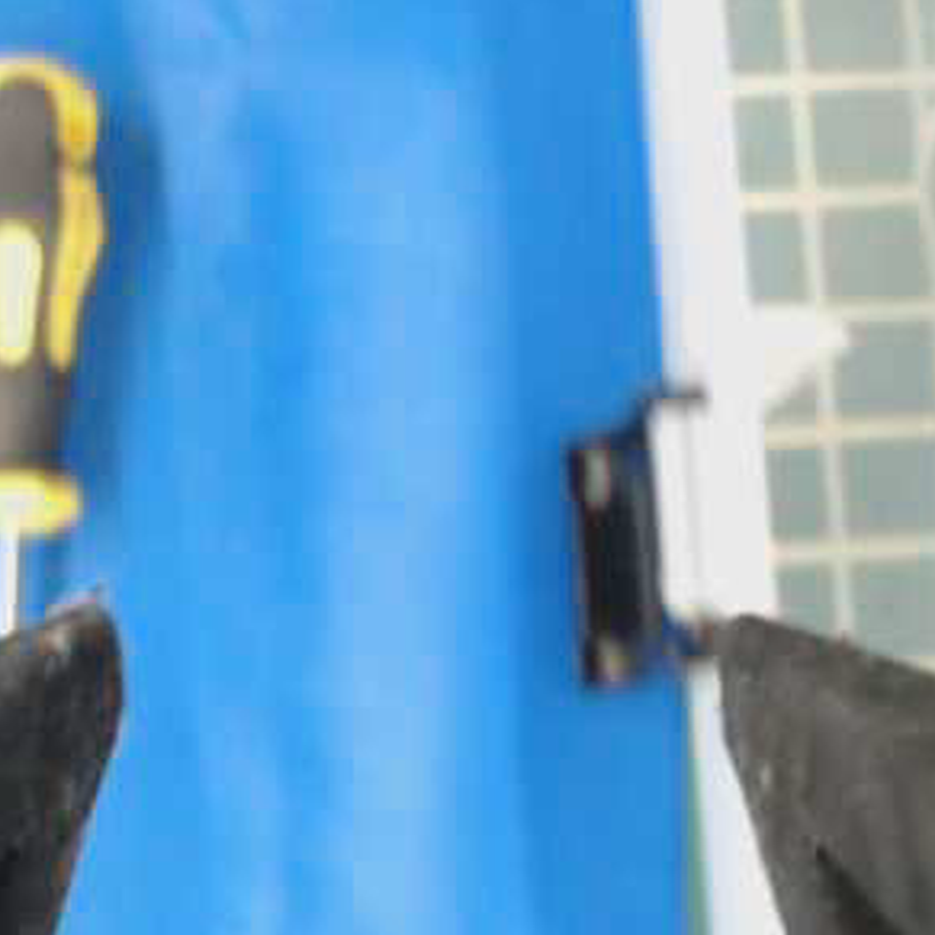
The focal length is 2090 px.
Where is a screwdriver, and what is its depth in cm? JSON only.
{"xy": [24, 223], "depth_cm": 36.6}
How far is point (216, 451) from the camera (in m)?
0.395
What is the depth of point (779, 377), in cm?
35.5
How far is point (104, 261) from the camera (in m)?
0.399
